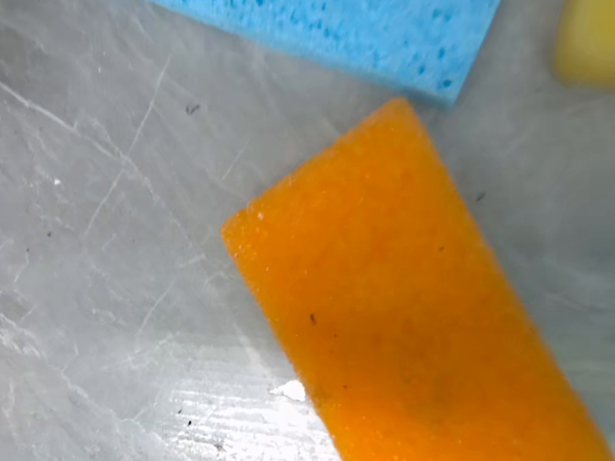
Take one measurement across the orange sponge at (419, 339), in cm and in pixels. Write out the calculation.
Real size ≈ 6.7 cm
Edges: (311, 402), (511, 286)
Size in the image = √((511 − 311)² + (402 − 286)²) = 231 px
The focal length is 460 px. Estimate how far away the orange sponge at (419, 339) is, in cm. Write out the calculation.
Depth = focal length × real size ÷ size in the image = 460 × 6.7 ÷ 231 = 13.3 cm
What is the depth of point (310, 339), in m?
0.15
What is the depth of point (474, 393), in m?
0.13
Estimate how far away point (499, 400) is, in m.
0.13
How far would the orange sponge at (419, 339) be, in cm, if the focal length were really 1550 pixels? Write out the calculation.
Depth = focal length × real size ÷ size in the image = 1550 × 6.7 ÷ 231 = 45.0 cm
